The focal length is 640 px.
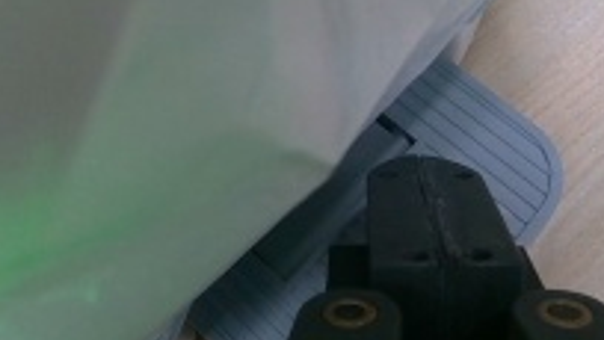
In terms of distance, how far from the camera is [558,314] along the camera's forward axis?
6.7cm

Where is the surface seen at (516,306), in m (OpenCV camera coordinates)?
(0.024, 0.015, 0.068)

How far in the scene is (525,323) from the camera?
65 millimetres

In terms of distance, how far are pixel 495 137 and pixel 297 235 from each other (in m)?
0.041

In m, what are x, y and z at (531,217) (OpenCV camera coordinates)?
(0.041, 0.008, 0.111)

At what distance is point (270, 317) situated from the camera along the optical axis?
0.104 meters

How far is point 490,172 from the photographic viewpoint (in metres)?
0.114

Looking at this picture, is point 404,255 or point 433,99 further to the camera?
point 433,99

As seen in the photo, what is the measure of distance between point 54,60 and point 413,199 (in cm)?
5.5

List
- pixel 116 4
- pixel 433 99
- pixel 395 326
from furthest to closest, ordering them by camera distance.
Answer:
pixel 433 99 → pixel 116 4 → pixel 395 326

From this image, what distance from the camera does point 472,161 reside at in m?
0.116

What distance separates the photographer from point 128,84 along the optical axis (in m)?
0.095

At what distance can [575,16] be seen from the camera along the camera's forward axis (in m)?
0.134

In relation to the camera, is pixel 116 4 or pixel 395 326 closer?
pixel 395 326

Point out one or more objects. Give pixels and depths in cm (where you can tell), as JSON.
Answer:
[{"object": "white liner bag", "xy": [37, 96]}, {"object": "grey ribbed foot pedal", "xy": [510, 164], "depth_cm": 11.4}]

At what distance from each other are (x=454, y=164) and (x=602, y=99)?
0.037 m

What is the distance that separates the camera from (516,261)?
0.237 feet

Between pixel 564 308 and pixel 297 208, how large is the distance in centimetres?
4.8
